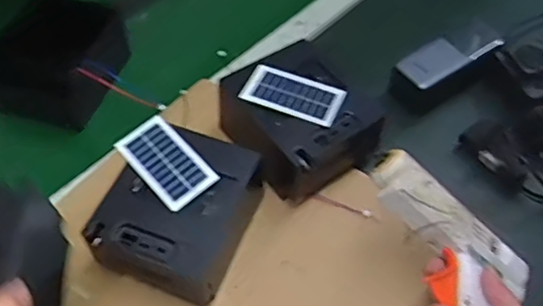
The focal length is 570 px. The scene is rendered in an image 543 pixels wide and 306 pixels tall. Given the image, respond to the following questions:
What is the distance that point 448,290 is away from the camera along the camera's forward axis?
0.46 metres

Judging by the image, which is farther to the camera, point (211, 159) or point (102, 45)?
point (102, 45)

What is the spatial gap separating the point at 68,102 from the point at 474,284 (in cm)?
47.6

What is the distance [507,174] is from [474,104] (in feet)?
0.28

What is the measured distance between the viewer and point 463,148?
610 mm

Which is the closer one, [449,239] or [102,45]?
[449,239]

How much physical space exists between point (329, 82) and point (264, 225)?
0.16m

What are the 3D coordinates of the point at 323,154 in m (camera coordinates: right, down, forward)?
(0.049, 0.002, 0.542)

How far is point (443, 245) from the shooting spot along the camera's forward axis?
48.3cm

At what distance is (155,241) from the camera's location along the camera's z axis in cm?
49.3

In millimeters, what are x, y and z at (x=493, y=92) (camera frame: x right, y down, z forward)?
(239, -65, 611)

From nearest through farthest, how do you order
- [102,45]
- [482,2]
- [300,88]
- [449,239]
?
[449,239]
[300,88]
[102,45]
[482,2]

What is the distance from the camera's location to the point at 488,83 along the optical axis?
61.5cm

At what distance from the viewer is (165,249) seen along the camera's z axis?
48.9 cm

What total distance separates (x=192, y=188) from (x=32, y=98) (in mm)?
254

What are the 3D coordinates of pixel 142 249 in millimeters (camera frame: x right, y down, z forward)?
(-112, 83, 491)

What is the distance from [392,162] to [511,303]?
0.14 meters

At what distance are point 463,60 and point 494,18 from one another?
209 millimetres

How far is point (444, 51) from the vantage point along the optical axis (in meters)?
0.64

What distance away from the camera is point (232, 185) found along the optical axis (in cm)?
51.9

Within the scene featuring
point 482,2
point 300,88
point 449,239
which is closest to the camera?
point 449,239

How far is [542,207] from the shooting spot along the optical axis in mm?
582
